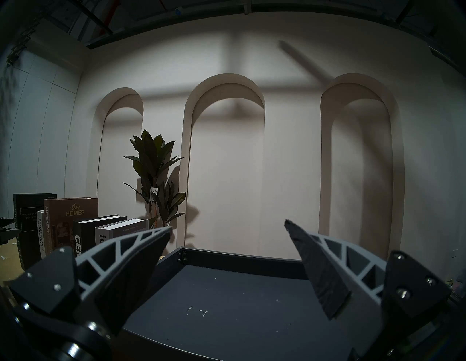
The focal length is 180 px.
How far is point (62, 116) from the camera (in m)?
1.87
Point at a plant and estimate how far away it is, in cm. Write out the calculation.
Pixel: (167, 201)
Endpoints: (158, 206), (185, 197)
Apparent span = √((185 - 158)² + (206 - 197)²) = 28 px
Physical span ≈ 26.5 cm
Depth = focal length · physical span / apparent span = 180 · 26.5 / 28 = 170.4 cm
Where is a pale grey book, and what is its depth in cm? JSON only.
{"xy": [106, 232], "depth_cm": 36.9}
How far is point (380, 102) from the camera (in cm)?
153.9
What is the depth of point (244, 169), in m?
1.78
